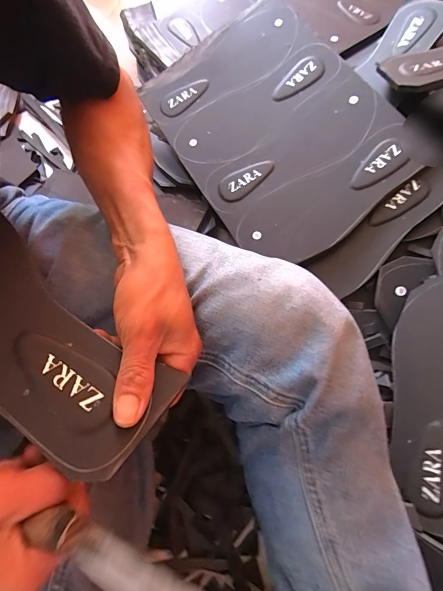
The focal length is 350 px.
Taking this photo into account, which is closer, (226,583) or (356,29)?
(226,583)

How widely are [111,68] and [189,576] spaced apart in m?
0.497

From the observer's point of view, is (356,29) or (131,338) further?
(356,29)

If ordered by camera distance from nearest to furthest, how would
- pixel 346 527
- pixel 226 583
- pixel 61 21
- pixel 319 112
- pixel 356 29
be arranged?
1. pixel 61 21
2. pixel 346 527
3. pixel 226 583
4. pixel 319 112
5. pixel 356 29

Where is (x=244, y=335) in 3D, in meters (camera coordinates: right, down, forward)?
(0.015, 0.026, 0.259)

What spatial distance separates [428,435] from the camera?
1.265 feet

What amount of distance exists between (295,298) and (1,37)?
0.305m

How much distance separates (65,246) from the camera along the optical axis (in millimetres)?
321

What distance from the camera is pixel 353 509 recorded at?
0.296 meters

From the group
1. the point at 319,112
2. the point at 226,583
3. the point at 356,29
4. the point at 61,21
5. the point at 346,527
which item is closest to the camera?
the point at 61,21

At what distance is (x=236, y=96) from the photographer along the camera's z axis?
472mm

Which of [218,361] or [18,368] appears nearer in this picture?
[18,368]

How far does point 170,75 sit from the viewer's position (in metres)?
0.492

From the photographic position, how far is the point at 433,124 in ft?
1.346

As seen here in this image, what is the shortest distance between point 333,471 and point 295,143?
36.8 cm

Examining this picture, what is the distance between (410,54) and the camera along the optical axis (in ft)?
1.407

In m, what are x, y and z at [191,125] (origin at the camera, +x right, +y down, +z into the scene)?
(-0.045, -0.247, 0.477)

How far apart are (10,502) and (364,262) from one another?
1.327 ft

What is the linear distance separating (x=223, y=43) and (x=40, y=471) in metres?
0.560

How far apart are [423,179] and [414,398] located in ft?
0.804

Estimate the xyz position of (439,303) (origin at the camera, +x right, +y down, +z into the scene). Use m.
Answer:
(0.232, 0.004, 0.399)

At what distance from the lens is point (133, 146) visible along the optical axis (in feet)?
0.942

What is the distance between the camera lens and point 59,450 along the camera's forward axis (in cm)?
21.7
